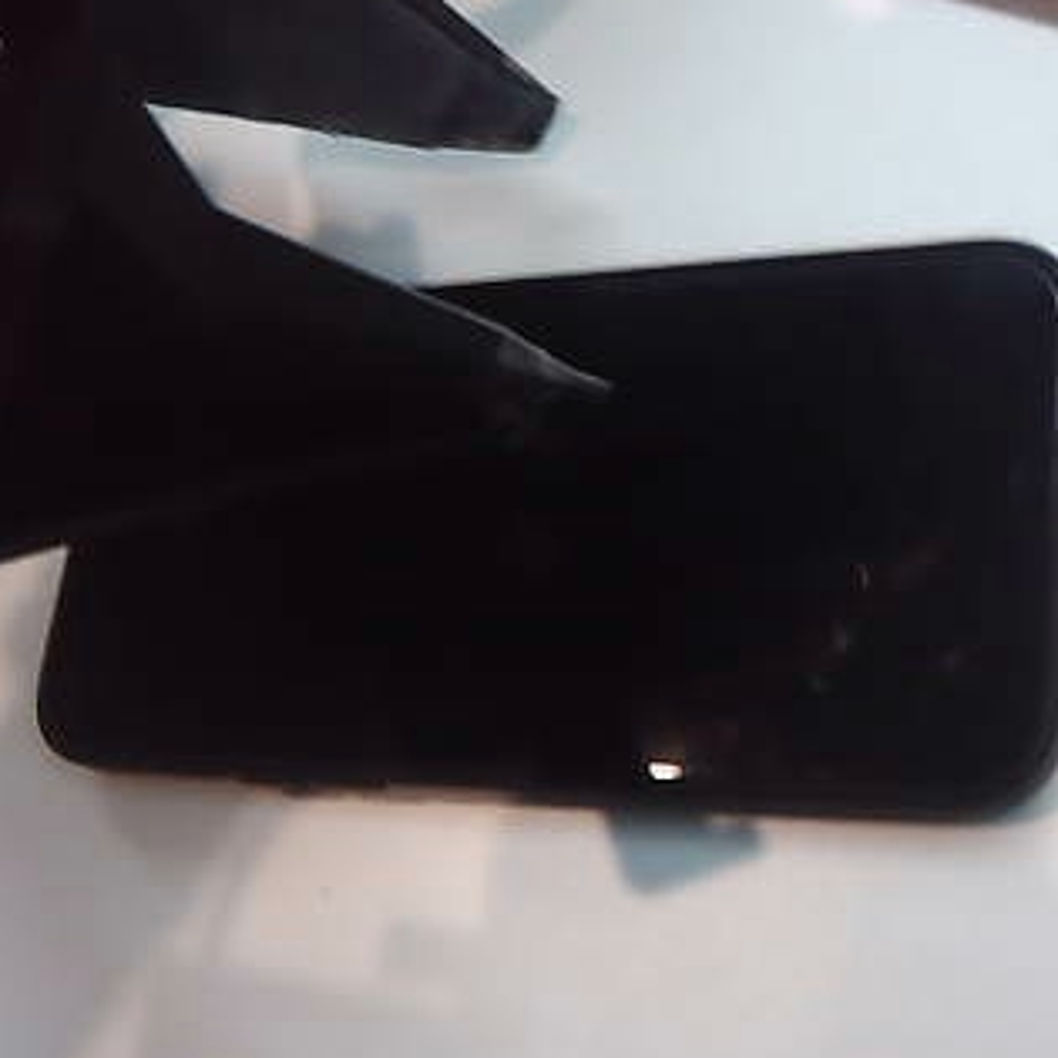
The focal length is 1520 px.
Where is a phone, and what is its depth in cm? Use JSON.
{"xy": [770, 582], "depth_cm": 20.8}
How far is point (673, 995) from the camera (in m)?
0.204
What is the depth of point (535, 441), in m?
0.230
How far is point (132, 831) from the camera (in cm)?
24.7
